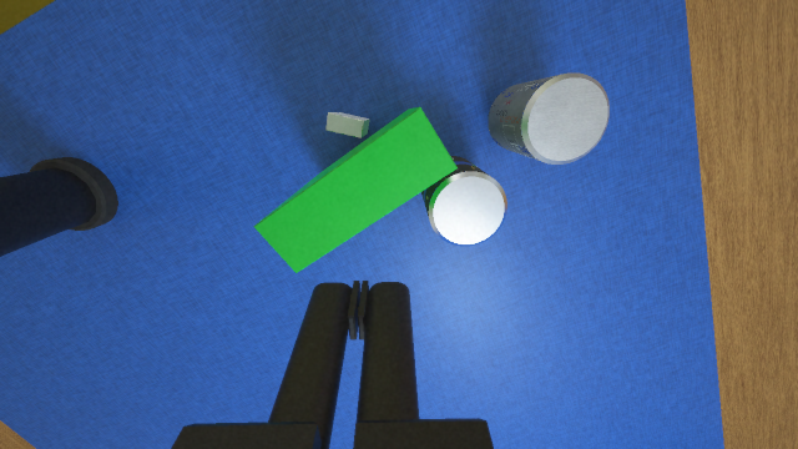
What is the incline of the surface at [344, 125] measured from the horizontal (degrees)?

0°.

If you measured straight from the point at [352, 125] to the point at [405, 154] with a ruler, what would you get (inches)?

5.3 inches.

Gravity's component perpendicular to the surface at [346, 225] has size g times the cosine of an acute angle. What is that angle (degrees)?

0°.

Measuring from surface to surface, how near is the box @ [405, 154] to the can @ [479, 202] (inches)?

1.0 inches.

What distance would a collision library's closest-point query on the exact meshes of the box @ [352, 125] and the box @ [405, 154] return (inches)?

0.2 inches.

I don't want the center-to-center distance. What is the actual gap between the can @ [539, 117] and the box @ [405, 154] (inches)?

2.8 inches.

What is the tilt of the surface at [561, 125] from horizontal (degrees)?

0°.

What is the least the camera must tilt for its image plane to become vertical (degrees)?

70°.

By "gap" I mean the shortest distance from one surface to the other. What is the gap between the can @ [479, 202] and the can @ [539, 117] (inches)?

1.4 inches.

